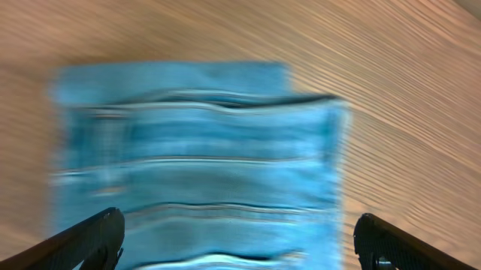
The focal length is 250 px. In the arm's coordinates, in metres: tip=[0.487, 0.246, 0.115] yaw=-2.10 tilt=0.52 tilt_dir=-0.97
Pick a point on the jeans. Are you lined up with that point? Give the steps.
Jeans: at (199, 149)
Going straight down, the gripper lands at: (206, 175)
Gap right in the picture: about -0.007 m
Gap up in the picture: about 0.022 m
Picture right, in the arm's axes = (cos(yaw), sin(yaw)) = (cos(-2.10), sin(-2.10)) = (-0.505, -0.863)
Picture up, in the arm's axes = (-sin(yaw), cos(yaw)) = (0.863, -0.505)
Move = gap right * picture right + gap up * picture up = -0.007 * (-0.505, -0.863) + 0.022 * (0.863, -0.505) = (0.023, -0.005) m
New position = tip + move = (0.487, 0.246) + (0.023, -0.005) = (0.510, 0.241) m
Distance to move = sqrt(0.023^2 + (-0.005)^2) = 0.024 m
Lined up (within 0.02 m)? 0.024 >= 0.02, so no
